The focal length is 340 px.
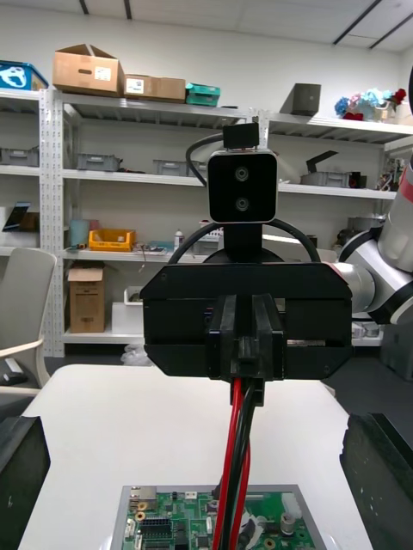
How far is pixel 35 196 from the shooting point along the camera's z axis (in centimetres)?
273.5

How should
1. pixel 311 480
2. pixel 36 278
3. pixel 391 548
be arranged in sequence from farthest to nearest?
pixel 36 278 > pixel 311 480 > pixel 391 548

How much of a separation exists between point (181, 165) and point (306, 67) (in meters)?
1.483

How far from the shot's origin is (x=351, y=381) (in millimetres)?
2367

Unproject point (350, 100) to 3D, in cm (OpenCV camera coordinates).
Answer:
(121.3, -143.1, 276.0)

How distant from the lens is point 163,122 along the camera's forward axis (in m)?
2.805

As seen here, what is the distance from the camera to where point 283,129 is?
2764mm

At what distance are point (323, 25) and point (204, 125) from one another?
1241 millimetres

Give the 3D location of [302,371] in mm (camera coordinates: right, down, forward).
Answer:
(58, 58, 198)

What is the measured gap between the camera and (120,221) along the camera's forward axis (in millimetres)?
2975

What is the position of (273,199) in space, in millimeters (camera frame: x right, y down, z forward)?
(43, -46, 209)

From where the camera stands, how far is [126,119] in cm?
282.3

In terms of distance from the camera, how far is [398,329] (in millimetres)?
2557

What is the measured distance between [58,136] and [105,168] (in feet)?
1.318

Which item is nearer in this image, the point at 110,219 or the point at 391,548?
the point at 391,548

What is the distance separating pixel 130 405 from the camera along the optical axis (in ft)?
2.547

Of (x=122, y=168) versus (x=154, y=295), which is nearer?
(x=154, y=295)

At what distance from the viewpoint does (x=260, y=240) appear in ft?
0.759

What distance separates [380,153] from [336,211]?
64.9cm

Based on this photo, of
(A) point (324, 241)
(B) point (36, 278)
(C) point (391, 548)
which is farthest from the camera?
(A) point (324, 241)

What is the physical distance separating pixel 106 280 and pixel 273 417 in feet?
7.786

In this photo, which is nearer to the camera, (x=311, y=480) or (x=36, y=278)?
(x=311, y=480)

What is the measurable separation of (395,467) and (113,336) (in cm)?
277.8
